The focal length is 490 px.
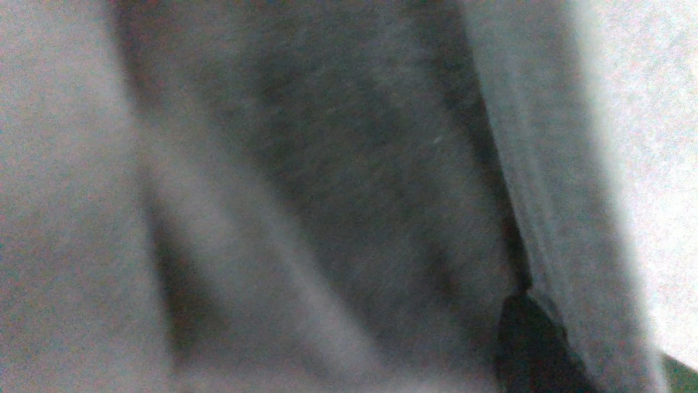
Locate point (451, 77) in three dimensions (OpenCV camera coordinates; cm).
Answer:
(2.2, -3.0, 11.6)

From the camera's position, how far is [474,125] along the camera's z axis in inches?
4.66

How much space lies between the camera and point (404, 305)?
11.3cm

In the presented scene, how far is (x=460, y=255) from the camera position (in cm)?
11.5

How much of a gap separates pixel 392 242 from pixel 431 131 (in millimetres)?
27

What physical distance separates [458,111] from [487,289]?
4.2cm

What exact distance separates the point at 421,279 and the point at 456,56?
0.172ft

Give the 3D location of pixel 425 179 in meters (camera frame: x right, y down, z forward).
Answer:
(0.015, -0.006, 0.115)

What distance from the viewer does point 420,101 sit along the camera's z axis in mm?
114

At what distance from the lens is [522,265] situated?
0.389 ft

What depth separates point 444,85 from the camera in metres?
0.116

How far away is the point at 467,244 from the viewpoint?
0.380 feet

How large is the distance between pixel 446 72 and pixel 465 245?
1.60 inches

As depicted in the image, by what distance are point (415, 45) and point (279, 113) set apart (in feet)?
0.115

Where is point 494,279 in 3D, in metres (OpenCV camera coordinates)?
(0.032, 0.017, 0.116)

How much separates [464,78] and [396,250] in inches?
1.72

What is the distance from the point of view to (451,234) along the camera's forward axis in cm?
11.6

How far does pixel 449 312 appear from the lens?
0.113 meters
